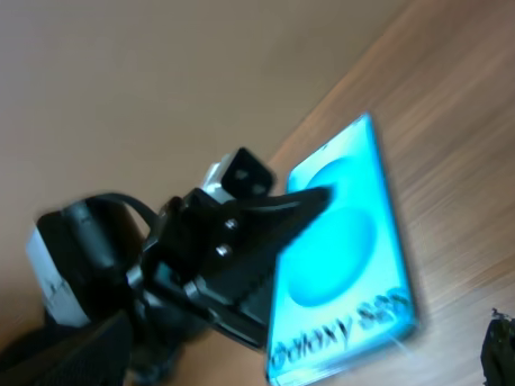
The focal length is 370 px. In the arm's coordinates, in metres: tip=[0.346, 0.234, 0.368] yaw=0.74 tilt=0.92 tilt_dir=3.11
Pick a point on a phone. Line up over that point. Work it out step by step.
Phone: pixel (342, 307)
Where the gripper would land: (381, 320)
Offset right in the image ~ -0.021 m
Offset up in the image ~ 0.003 m
Image right, in the arm's axes = (cos(yaw), sin(yaw)) = (cos(0.74), sin(0.74)) = (0.738, 0.674)
Image up, in the arm's axes = (-sin(yaw), cos(yaw)) = (-0.674, 0.738)
Move = offset right * image right + offset up * image up = -0.021 * (0.738, 0.674) + 0.003 * (-0.674, 0.738) = (-0.018, -0.012) m
Goal = tip + move = (0.346, 0.234) + (-0.018, -0.012) = (0.328, 0.222) m
Distance to move = sqrt((-0.018)**2 + (-0.012)**2) = 0.022 m
Lined up to begin with (within 0.02 m)? 0.022 >= 0.02, so no
